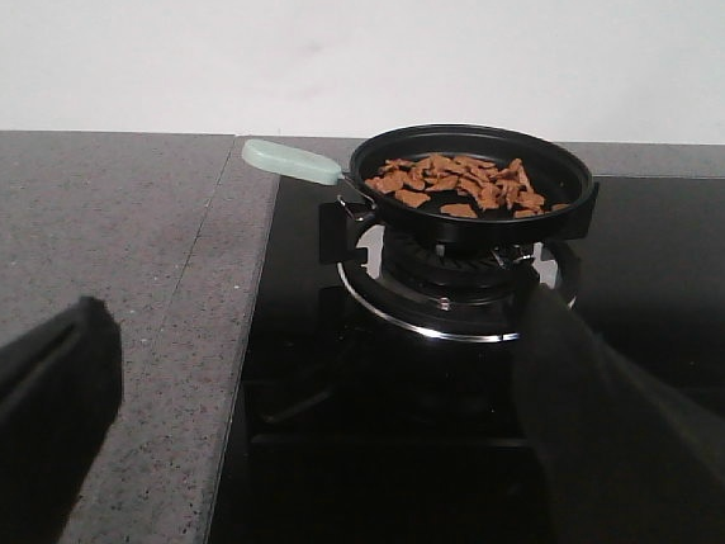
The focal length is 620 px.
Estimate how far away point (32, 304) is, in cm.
43.4
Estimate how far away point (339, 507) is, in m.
0.298
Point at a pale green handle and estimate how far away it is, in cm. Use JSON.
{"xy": [268, 156], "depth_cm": 37.6}
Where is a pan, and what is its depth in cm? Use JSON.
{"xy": [560, 176], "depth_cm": 45.1}
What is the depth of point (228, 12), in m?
0.648
